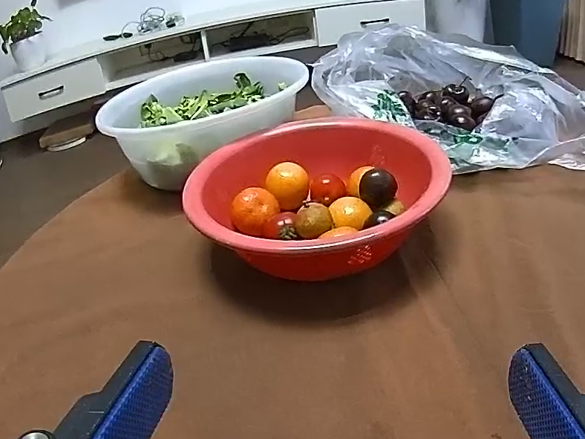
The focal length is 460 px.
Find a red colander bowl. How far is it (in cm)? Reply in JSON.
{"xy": [338, 147], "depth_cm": 40.9}
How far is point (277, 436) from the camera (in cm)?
21.9
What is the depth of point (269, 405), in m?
0.235
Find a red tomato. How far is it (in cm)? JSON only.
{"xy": [326, 187], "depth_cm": 37.3}
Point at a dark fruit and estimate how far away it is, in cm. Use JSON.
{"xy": [376, 187], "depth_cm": 33.7}
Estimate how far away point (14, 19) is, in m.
1.513
